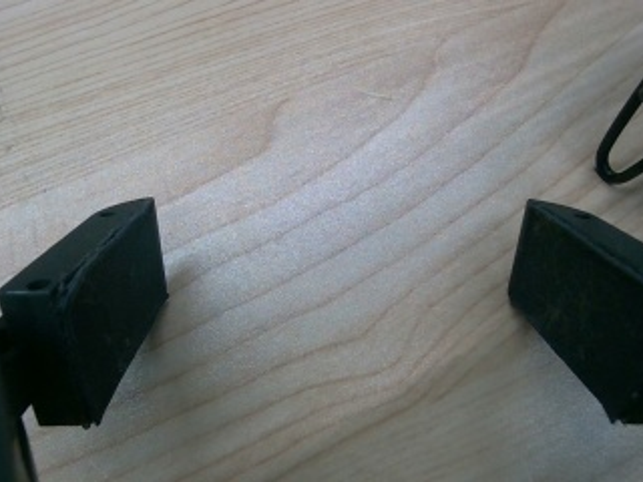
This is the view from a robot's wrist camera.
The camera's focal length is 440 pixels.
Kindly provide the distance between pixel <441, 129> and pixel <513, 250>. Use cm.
3.9
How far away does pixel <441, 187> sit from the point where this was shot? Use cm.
11.7
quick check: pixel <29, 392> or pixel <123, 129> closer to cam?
pixel <29, 392>
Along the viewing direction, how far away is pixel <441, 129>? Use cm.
12.4
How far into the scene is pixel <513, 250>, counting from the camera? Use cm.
11.2
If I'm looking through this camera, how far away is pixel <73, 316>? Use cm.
6.3
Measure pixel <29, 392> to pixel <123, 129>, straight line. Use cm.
7.9
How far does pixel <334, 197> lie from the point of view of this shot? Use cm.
11.4
